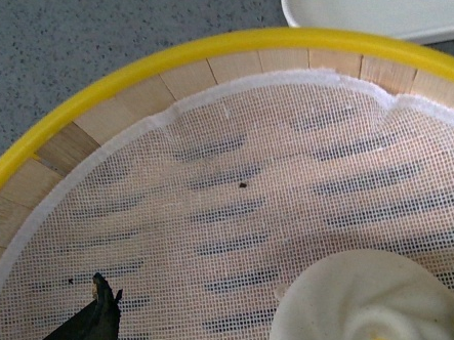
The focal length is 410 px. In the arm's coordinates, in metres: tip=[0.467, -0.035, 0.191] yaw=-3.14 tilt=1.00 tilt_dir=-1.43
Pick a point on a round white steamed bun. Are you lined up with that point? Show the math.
Round white steamed bun: at (366, 307)
Going straight down, the gripper lands at: (285, 314)
Error right in the image ≈ 0.021 m
Error up in the image ≈ 0.001 m
Image right, in the arm's axes = (cos(yaw), sin(yaw)) = (cos(-3.14), sin(-3.14)) = (-1.000, -0.002)
Image up, in the arm's axes = (-sin(yaw), cos(yaw)) = (0.002, -1.000)
Move = error right × image right + error up × image up = 0.021 × (-1.000, -0.002) + 0.001 × (0.002, -1.000) = (-0.021, -0.001) m
New position = tip + move = (0.467, -0.035) + (-0.021, -0.001) = (0.446, -0.036) m
Distance to move = √((-0.021)² + (-0.001)²) = 0.021 m
Lined up (within 0.02 m)? 0.021 ≥ 0.02, so no
